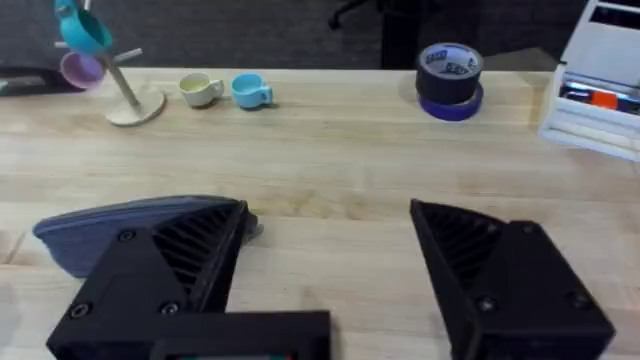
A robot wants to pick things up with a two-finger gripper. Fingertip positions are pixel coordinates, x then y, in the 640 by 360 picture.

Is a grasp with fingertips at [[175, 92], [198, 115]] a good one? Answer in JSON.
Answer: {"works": false, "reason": "slips"}

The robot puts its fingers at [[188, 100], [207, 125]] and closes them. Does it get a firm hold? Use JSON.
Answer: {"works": false, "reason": "finger_hits_object"}

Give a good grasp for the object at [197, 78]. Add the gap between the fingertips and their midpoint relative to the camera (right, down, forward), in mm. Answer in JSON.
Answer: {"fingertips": [[179, 105], [226, 89]], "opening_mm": 82, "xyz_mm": [-206, -133, 625]}

